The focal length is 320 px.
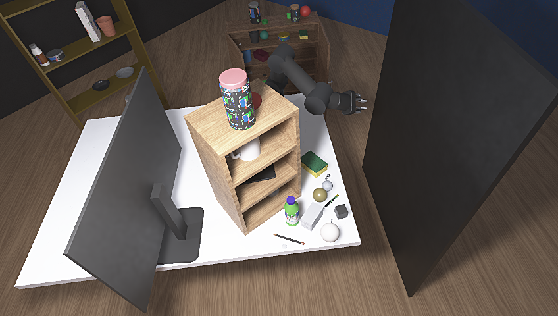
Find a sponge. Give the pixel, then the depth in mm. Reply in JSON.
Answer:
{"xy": [313, 164], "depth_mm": 1287}

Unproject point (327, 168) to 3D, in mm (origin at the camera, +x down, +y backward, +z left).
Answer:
(42, -1304, -199)

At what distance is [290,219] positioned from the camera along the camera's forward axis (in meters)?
1.116

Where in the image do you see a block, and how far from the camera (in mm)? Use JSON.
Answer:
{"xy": [341, 211], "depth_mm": 1138}

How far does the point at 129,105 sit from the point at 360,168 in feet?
5.456

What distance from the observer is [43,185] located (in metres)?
2.293

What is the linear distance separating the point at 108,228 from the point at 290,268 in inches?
48.46

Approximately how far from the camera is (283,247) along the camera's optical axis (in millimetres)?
1101

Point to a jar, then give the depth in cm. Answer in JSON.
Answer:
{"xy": [237, 99], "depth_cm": 77.5}

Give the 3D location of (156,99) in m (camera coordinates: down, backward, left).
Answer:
(-0.192, -1.050, 0.403)

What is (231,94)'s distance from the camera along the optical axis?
0.764m

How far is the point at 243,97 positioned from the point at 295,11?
5.181 feet

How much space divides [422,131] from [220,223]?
0.862 m

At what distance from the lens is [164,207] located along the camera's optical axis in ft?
3.205

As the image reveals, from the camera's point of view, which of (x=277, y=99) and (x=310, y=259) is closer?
(x=277, y=99)

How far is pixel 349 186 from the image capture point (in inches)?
82.63

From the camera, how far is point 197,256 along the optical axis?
1.096 meters

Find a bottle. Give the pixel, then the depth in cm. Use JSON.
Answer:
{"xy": [291, 211], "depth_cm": 107.8}

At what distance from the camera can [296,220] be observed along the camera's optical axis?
112.7cm

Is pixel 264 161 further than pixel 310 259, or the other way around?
pixel 310 259
